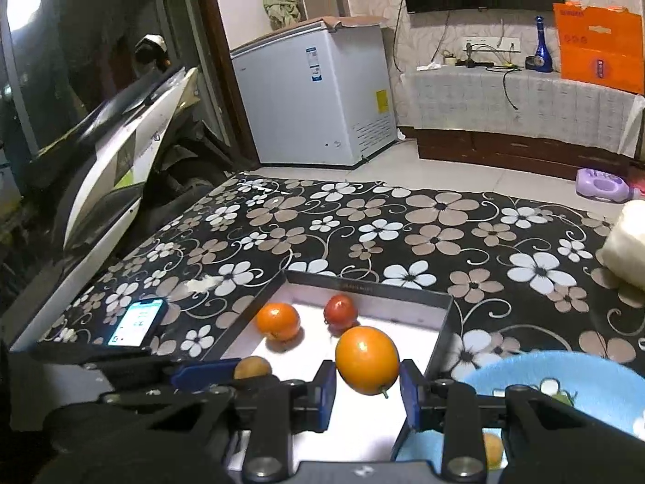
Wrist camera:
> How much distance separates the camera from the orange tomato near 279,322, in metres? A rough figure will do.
0.29 m.
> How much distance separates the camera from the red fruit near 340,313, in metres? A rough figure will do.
0.30 m.
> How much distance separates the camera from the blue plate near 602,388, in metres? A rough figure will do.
0.19 m.
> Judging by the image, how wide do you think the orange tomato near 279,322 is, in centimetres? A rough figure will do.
About 4 cm.
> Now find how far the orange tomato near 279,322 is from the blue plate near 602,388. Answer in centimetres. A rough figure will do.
27 cm or so.
